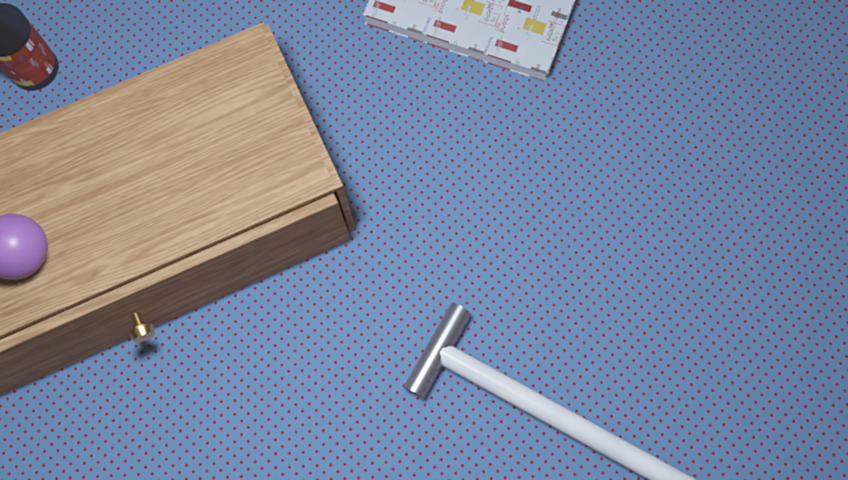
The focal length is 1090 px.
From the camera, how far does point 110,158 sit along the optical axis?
1.161 m

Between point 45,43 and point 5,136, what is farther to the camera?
point 45,43

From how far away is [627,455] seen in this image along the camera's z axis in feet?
3.861

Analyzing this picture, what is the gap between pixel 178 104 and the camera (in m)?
1.176

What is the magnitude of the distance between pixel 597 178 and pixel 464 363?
0.914ft

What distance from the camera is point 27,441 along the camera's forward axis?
1.229 metres

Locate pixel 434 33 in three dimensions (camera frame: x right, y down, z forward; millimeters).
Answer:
(13, -253, 1336)

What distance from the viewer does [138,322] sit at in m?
1.181

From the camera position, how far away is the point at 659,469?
3.843ft

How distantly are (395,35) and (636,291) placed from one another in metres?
0.435

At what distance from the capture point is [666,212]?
1282mm

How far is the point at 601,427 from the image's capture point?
1212mm

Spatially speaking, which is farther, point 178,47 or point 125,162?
point 178,47

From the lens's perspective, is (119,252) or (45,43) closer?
(119,252)

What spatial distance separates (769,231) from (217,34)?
0.714 meters

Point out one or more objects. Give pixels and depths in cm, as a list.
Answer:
- hammer (525, 398): 119.9 cm

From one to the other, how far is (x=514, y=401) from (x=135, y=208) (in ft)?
1.503

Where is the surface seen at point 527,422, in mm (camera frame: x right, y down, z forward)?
(115, 204, 1216)
